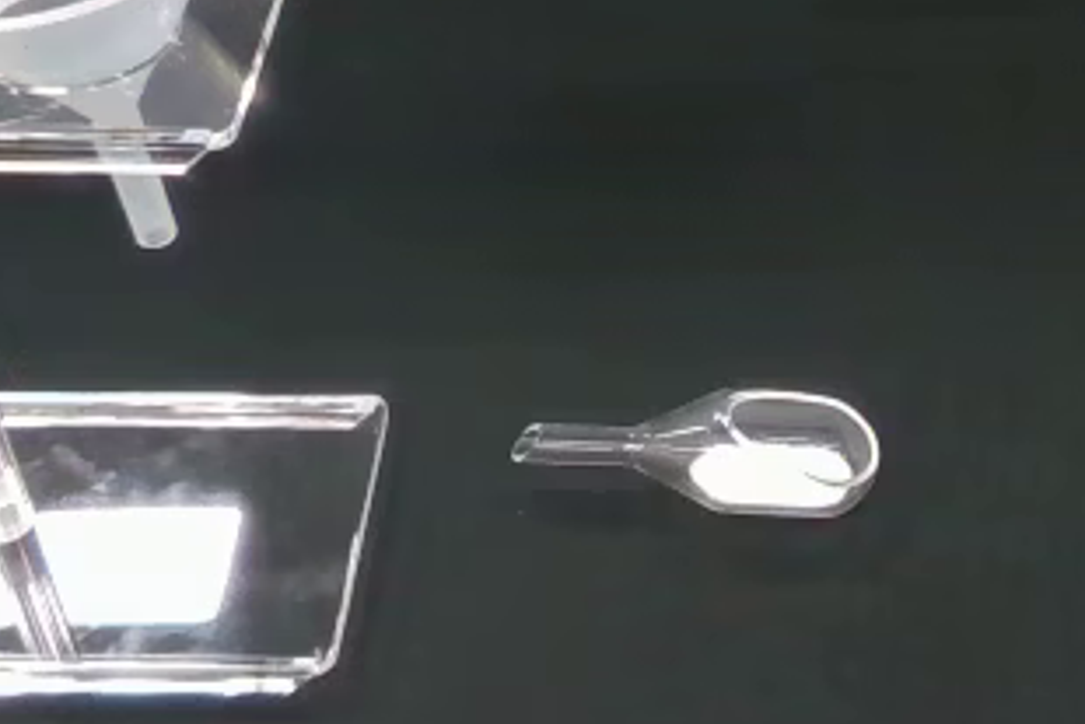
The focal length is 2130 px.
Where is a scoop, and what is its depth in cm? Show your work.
Location: (736, 452)
Endpoints: (512, 452), (876, 452)
Apparent span = 876 − 512 = 364 px
True span ≈ 10.8 cm
Depth = focal length × true span ÷ apparent span = 2130 × 10.8 ÷ 364 = 63.2 cm
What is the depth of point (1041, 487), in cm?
62.7
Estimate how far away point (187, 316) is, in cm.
67.4
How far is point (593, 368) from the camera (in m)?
0.659
